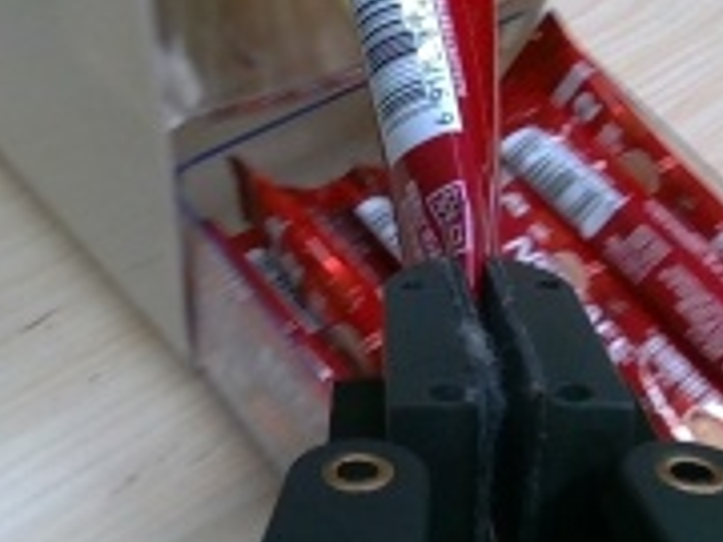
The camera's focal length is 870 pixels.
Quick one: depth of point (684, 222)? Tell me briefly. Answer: I'd say 217mm.
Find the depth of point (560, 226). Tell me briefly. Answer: 221mm.
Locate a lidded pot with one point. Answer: The camera can't see the lidded pot from here.
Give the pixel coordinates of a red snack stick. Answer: (423, 74)
